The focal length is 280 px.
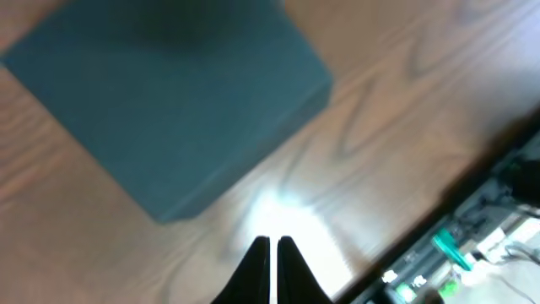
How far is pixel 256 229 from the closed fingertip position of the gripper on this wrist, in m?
0.261

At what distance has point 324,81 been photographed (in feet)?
0.791

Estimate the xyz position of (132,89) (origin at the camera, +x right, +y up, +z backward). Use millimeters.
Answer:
(-114, 52, -223)

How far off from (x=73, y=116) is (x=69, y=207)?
0.483 ft

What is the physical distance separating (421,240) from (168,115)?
35.2 centimetres

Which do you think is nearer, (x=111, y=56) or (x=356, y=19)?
(x=111, y=56)

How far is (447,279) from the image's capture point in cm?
38.4

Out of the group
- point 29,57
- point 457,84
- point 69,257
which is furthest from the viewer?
point 457,84

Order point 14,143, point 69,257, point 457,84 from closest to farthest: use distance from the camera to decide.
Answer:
1. point 14,143
2. point 69,257
3. point 457,84

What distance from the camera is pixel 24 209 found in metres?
0.304

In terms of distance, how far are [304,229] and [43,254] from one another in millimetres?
311

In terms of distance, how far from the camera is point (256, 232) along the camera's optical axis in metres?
0.349

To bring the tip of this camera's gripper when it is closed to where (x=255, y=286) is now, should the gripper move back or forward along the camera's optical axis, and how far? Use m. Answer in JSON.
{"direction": "back", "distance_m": 0.033}

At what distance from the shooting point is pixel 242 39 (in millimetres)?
228

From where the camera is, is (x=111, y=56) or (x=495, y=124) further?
(x=495, y=124)

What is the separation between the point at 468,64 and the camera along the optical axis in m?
0.355

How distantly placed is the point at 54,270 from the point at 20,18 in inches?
10.96

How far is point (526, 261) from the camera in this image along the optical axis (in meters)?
0.404

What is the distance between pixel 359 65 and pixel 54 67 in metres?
0.305

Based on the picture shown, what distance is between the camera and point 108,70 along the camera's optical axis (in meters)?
0.218

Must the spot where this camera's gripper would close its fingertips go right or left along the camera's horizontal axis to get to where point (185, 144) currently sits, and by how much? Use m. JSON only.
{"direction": "left", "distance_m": 0.074}

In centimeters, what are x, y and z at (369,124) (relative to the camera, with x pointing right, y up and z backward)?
(12.4, 3.5, -34.8)

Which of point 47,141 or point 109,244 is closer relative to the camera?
point 47,141

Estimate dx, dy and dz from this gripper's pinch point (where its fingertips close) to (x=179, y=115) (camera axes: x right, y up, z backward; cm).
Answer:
(-7.8, 6.5, -13.7)

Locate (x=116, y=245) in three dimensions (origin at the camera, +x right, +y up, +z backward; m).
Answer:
(-0.186, -0.111, -0.325)

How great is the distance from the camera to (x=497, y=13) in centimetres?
35.0

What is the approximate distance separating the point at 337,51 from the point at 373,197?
19.3 cm
